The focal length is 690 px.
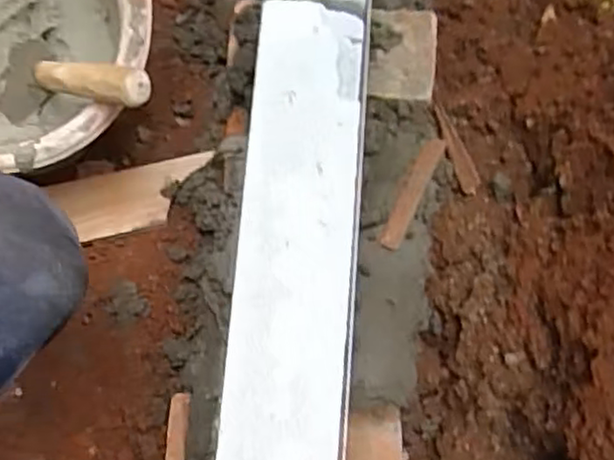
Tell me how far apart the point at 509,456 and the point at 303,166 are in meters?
0.338

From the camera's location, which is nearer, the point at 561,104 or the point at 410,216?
the point at 561,104

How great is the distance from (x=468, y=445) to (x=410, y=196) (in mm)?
254

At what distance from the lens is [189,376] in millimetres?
651

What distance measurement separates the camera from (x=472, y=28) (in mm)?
816

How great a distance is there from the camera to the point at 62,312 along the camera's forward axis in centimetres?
41.8

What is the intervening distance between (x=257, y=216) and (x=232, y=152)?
0.907 ft

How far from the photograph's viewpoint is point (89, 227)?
28.44 inches

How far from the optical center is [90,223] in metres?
0.723

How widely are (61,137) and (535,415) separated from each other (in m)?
0.466

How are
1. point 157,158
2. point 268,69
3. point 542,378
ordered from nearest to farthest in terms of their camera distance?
1. point 268,69
2. point 542,378
3. point 157,158

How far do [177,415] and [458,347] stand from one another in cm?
27.7

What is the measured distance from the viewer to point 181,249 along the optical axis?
72.3cm

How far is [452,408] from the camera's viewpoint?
2.259ft

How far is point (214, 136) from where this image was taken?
2.622 feet

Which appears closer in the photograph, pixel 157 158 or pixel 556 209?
pixel 556 209

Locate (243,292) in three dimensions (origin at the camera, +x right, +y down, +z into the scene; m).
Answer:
(-0.041, 0.040, 0.435)

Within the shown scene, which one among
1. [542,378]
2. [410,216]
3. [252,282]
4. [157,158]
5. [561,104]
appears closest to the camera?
[252,282]

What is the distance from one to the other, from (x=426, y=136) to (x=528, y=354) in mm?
272

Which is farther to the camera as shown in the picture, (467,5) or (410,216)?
(467,5)

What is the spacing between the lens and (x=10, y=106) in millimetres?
691

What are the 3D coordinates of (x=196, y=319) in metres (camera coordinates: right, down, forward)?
(-0.117, 0.094, 0.710)

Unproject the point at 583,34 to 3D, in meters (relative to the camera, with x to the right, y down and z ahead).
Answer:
(0.249, -0.174, 0.690)
